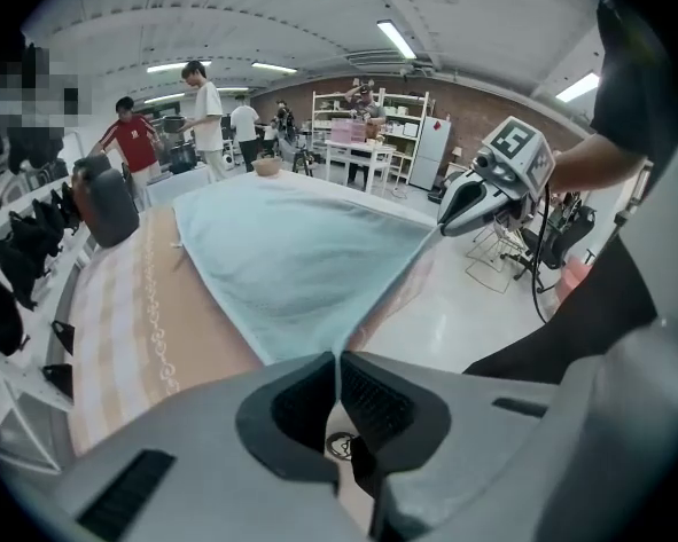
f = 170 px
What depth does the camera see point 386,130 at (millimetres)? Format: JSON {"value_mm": 3126}
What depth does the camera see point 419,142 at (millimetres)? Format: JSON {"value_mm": 2951}
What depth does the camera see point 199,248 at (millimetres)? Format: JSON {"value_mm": 228}
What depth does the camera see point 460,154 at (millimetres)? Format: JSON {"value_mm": 2912}
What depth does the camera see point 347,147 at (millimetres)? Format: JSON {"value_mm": 1857}
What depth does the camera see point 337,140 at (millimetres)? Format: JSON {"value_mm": 1964}
